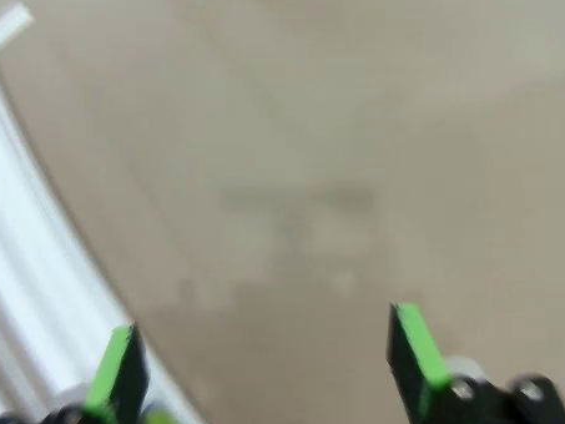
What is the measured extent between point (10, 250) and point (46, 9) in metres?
0.163

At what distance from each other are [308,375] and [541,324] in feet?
0.462

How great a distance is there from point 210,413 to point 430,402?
175 mm

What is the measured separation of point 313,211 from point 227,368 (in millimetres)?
99

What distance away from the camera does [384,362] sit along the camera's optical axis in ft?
0.778

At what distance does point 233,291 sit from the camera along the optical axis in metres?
0.242

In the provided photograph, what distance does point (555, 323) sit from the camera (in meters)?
0.233

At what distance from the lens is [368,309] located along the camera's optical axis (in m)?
0.239

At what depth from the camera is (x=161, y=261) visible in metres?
0.244

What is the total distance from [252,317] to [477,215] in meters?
0.136

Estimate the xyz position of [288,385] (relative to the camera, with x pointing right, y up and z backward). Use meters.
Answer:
(0.005, -0.096, -0.238)

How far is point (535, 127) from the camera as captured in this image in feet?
0.784

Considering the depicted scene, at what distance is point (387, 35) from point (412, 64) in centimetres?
2.2

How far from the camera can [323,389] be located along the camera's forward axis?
0.780 ft

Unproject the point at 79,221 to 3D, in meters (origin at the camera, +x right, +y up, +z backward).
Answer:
(-0.118, -0.006, -0.247)

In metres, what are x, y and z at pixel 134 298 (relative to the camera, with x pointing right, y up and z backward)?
(-0.083, -0.050, -0.243)

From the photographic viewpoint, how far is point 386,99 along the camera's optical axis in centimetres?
24.4

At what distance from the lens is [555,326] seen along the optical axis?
0.765 feet
